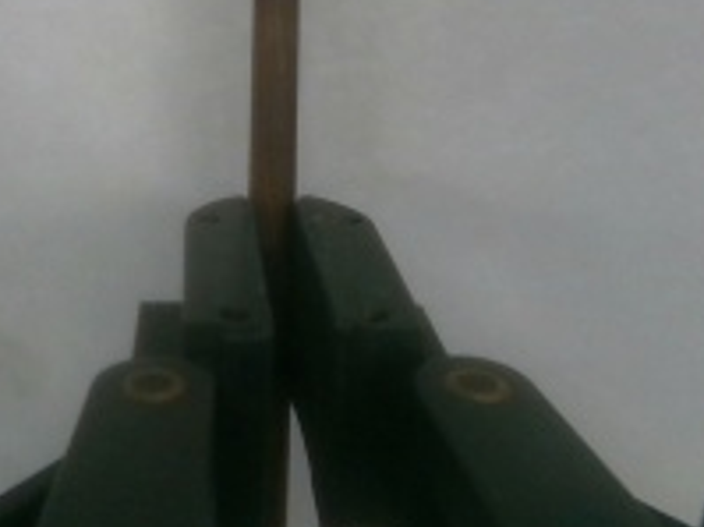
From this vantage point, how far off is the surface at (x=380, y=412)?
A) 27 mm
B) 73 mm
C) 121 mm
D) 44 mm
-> B
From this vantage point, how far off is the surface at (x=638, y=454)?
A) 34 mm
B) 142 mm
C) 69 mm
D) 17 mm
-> B
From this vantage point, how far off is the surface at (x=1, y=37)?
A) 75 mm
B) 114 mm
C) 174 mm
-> B
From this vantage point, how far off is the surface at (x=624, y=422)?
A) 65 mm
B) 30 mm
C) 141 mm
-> C
